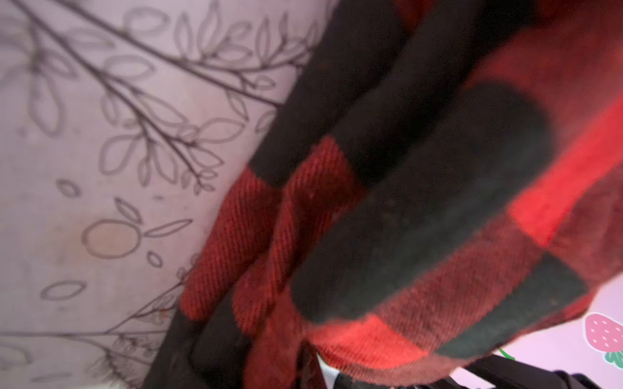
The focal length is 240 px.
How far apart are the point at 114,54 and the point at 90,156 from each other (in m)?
0.016

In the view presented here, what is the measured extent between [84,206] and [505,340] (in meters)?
0.105

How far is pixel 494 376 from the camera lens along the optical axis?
0.127 metres

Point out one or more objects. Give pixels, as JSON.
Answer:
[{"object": "cloth", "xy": [429, 205]}]

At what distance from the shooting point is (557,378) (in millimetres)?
133

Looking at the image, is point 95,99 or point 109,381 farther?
point 109,381

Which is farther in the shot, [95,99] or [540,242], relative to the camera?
[540,242]

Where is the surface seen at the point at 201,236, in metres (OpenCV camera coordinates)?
(-0.026, 0.009, 0.056)

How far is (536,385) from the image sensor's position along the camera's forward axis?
4.94 inches

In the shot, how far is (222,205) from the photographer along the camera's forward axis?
0.055 m

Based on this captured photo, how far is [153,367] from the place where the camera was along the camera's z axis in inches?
2.59

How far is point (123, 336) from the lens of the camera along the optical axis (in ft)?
0.188

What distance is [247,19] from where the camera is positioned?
0.041 meters

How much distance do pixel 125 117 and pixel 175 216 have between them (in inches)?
0.80

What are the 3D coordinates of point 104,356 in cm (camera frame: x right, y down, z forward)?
(-5.3, 3.8, 5.7)

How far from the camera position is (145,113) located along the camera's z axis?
0.040 m
